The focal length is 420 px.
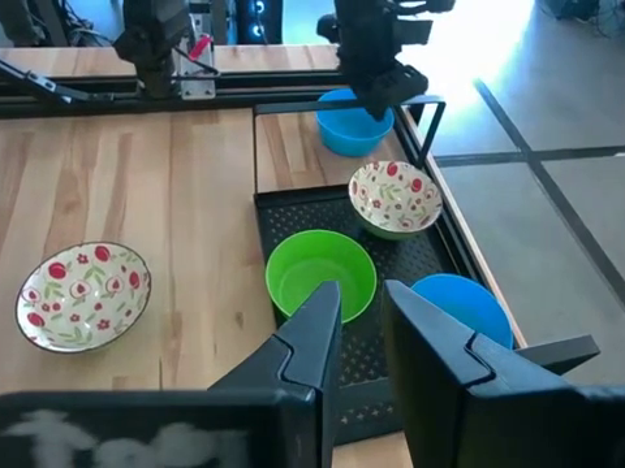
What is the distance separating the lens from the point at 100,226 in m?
0.530

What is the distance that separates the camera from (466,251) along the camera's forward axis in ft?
1.738

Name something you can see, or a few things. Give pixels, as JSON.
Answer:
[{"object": "wire tray", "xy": [363, 351]}]

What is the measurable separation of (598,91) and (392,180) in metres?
2.589

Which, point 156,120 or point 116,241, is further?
point 156,120

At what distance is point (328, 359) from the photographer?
0.072m

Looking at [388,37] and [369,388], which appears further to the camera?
[388,37]

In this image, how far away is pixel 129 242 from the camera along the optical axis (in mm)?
521

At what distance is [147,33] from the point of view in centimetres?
56.0

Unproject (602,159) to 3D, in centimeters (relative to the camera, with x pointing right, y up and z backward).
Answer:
(144.7, 37.4, -203.9)

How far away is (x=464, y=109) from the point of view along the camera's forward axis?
2201 millimetres

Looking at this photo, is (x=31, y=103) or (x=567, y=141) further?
(x=567, y=141)

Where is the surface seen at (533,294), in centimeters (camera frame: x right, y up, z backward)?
(80.5, -22.0, -150.8)

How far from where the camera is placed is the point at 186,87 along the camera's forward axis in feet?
2.213

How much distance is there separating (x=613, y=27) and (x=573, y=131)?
1.455 m

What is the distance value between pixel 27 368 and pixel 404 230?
434mm

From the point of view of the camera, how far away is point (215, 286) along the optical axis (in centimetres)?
49.2

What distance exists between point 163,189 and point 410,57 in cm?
230.1
